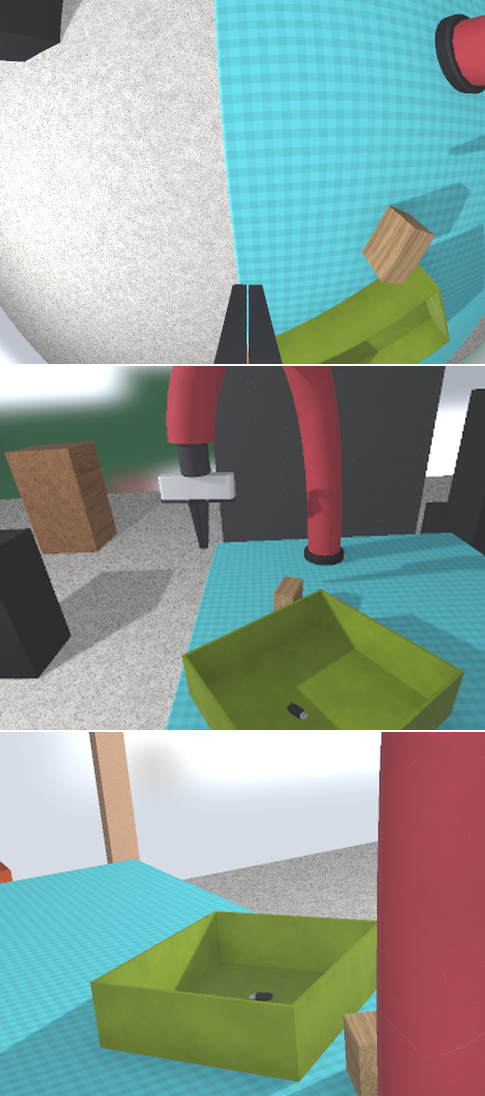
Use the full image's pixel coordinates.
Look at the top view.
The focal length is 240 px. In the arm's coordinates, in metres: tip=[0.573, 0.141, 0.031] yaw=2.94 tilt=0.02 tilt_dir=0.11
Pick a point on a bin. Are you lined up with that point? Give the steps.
Bin: at (365, 324)
Going straight down, the gripper lands at: (249, 204)
Gap right in the picture: about 0.132 m
Gap up in the picture: about -0.128 m
Picture right, in the arm's axes = (cos(yaw), sin(yaw)) = (cos(2.94), sin(2.94)) = (-0.980, 0.200)
Picture up, in the arm's axes = (-sin(yaw), cos(yaw)) = (-0.200, -0.980)
Move = gap right * picture right + gap up * picture up = 0.132 * (-0.980, 0.200) + (-0.128) * (-0.200, -0.980) = (-0.104, 0.152) m
Target = tip + move = (0.573, 0.141) + (-0.104, 0.152) = (0.469, 0.293) m
Length of the move = sqrt((-0.104)^2 + 0.152^2) = 0.184 m
Lined up (within 0.02 m)? 0.184 >= 0.02, so no
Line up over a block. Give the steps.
Block: at (397, 246)
Going straight down, the gripper lands at: (249, 204)
Gap right in the picture: about 0.137 m
Gap up in the picture: about -0.024 m
Picture right, in the arm's axes = (cos(yaw), sin(yaw)) = (cos(2.94), sin(2.94)) = (-0.980, 0.200)
Picture up, in the arm's axes = (-sin(yaw), cos(yaw)) = (-0.200, -0.980)
Move = gap right * picture right + gap up * picture up = 0.137 * (-0.980, 0.200) + (-0.024) * (-0.200, -0.980) = (-0.129, 0.051) m
Target = tip + move = (0.573, 0.141) + (-0.129, 0.051) = (0.444, 0.192) m
Length of the move = sqrt((-0.129)^2 + 0.051^2) = 0.139 m
Lined up before the move (within 0.02 m)? 0.139 >= 0.02, so no
